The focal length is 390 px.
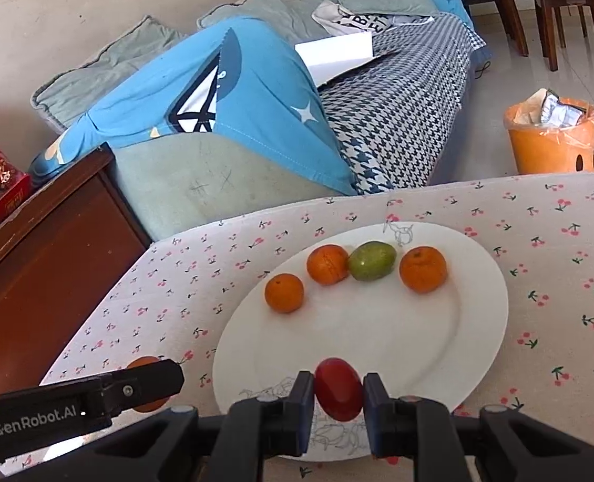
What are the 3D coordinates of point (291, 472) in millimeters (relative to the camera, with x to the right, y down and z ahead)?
(-5, 124, 184)

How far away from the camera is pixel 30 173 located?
639mm

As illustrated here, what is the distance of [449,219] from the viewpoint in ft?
1.03

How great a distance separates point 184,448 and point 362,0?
72.55 inches

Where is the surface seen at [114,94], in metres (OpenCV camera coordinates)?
(-0.242, -0.199, 0.453)

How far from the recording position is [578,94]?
1219 mm

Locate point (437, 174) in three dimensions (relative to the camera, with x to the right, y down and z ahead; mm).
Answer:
(307, -154, 822)

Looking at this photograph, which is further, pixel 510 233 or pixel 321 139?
pixel 321 139

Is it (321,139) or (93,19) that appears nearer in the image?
(321,139)

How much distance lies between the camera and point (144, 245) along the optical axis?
57.4 centimetres

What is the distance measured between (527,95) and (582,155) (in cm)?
104.2

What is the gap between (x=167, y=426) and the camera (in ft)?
0.26

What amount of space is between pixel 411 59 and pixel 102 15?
0.85m

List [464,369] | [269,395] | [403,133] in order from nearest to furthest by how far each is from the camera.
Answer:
1. [464,369]
2. [269,395]
3. [403,133]

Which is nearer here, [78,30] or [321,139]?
[321,139]

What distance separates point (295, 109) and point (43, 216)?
333mm

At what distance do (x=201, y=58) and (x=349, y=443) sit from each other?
373mm

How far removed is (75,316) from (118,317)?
0.09 meters

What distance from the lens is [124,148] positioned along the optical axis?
49.7cm

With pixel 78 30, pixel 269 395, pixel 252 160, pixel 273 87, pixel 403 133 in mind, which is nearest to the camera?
pixel 269 395

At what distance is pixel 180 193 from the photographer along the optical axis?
502 millimetres

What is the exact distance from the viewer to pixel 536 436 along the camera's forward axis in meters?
0.06

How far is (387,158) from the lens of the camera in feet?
1.86
